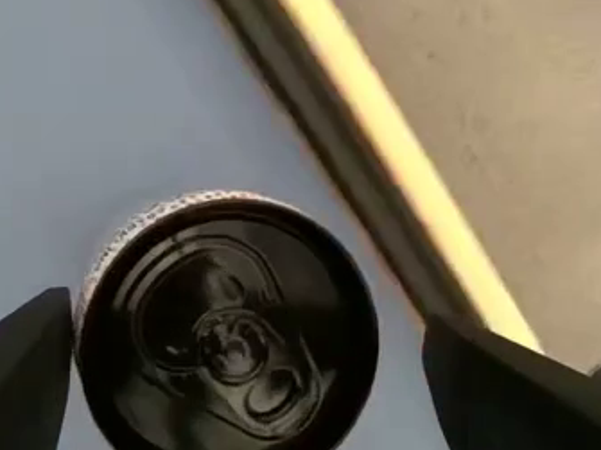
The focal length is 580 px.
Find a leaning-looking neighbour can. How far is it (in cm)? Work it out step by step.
Position in the image: (226, 318)
Opposite edges: (76, 344), (377, 344)
Apparent size = 377 - 76 = 301 px
Real size ≈ 5.1 cm
Distance = focal length · real size / apparent size = 580 · 5.1 / 301 = 9.8 cm
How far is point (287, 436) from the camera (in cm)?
10.0
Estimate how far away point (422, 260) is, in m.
0.29
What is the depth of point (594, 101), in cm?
121.6
